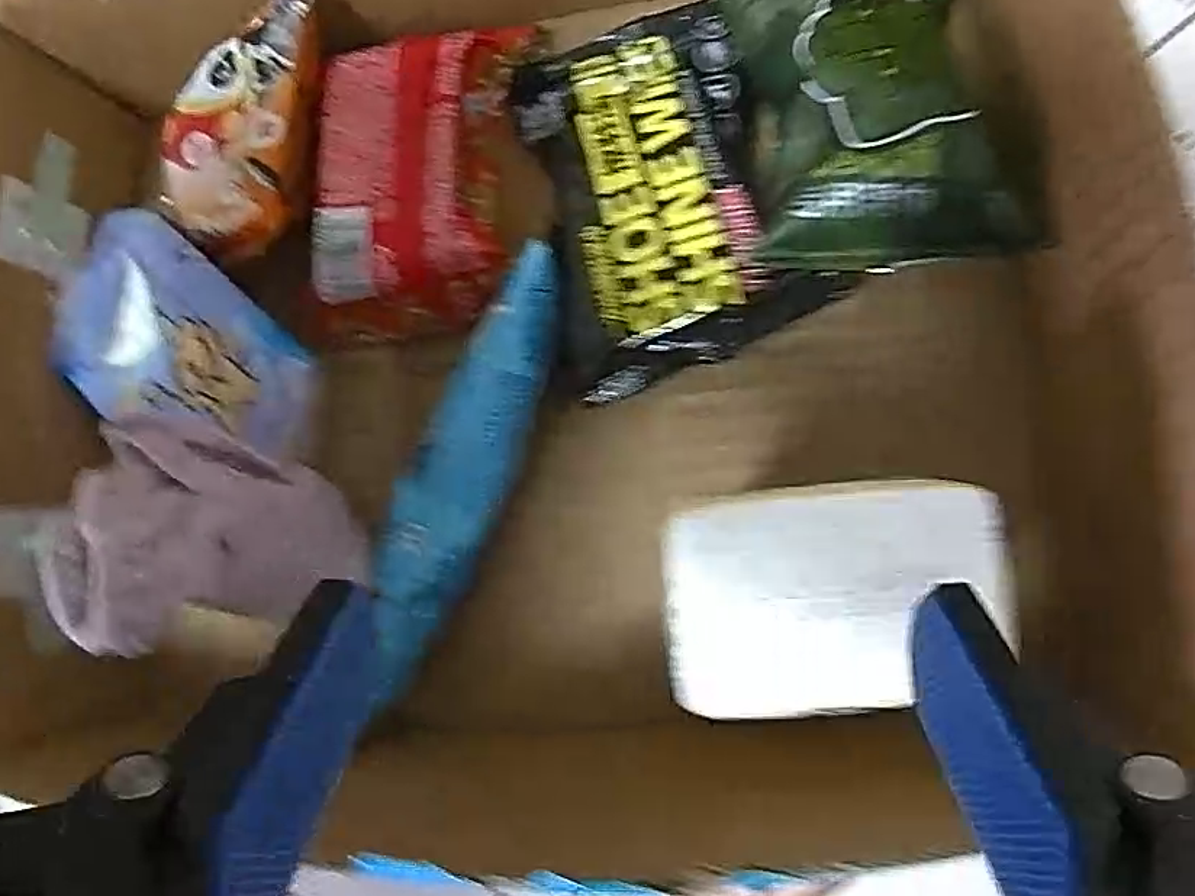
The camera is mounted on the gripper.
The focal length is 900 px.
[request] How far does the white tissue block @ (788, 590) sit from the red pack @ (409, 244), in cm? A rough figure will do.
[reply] That's roughly 16 centimeters.
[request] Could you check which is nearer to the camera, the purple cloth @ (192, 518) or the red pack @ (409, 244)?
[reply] Closer: the purple cloth
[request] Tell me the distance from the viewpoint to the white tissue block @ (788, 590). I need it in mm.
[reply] 163 millimeters.
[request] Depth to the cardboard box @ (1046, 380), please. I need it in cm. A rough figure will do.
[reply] Roughly 24 centimeters.
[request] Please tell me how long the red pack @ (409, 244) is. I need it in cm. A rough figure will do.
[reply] Probably 10 centimeters.
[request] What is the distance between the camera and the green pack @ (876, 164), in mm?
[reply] About 212 millimeters from the camera.
